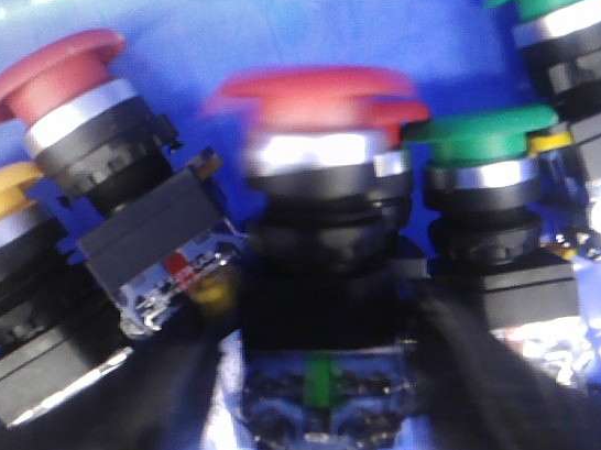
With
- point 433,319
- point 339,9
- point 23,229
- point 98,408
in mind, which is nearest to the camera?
point 98,408

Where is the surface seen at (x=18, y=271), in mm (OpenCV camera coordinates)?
(-64, 10, 127)

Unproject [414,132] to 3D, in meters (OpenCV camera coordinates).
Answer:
(0.028, -0.022, 0.130)

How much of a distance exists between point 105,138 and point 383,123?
6.3 centimetres

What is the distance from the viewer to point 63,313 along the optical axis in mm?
130

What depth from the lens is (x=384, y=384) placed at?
103mm

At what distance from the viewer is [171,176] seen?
12.9cm

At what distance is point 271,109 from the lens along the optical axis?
0.333 ft

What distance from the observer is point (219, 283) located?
0.11 m

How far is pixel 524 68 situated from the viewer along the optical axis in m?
0.15

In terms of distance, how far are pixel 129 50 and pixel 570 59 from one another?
0.11 m

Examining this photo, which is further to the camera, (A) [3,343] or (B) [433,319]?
(A) [3,343]

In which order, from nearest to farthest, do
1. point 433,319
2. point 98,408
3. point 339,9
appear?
point 98,408, point 433,319, point 339,9

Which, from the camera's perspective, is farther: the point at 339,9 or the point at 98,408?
the point at 339,9

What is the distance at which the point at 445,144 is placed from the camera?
0.13m

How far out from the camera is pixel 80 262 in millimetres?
140

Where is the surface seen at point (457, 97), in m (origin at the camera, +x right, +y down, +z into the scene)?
(0.046, -0.037, 0.154)

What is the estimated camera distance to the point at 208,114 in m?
0.15

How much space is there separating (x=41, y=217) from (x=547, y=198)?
13.1cm

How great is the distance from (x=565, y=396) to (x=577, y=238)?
83 mm

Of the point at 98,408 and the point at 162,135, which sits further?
the point at 162,135

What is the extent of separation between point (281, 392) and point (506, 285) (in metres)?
0.06
